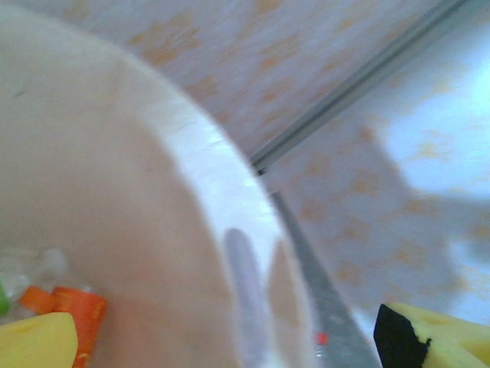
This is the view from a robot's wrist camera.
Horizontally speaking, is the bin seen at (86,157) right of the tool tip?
no
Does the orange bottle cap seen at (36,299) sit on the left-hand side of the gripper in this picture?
yes
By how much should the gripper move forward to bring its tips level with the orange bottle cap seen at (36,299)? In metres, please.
0.157 metres
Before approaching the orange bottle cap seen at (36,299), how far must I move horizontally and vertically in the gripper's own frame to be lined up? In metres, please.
0.172 metres to the left, then 0.140 metres down
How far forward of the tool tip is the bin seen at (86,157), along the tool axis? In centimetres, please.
14.8 centimetres
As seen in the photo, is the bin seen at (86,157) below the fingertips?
no
